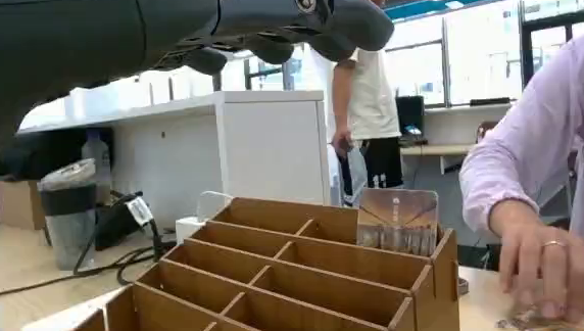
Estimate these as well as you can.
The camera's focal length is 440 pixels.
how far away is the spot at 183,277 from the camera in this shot About 32.2 centimeters from the camera.
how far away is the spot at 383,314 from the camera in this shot Maybe 24.4 centimeters.
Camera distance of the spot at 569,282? It's about 39.9 centimeters away.
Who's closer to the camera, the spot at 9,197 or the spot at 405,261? The spot at 405,261 is closest.
